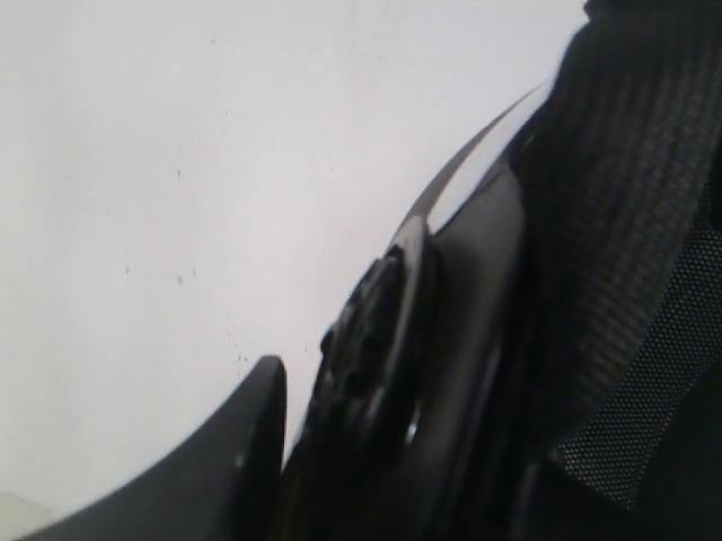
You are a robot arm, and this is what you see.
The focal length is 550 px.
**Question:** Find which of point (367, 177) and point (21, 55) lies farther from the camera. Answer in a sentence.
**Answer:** Point (21, 55) is the more distant one.

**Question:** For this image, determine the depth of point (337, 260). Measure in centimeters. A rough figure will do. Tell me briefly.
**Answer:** 62 cm.

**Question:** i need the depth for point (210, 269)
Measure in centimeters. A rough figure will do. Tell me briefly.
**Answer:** Close to 69 cm.

